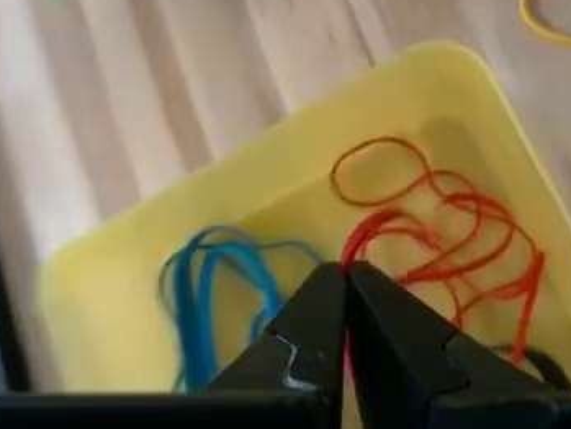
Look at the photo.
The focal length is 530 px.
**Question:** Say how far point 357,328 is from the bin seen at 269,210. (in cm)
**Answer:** Around 15.5 centimeters.

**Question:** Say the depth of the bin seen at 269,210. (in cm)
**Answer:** Around 24.2 centimeters.

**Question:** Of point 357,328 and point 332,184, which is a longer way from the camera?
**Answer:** Point 332,184.

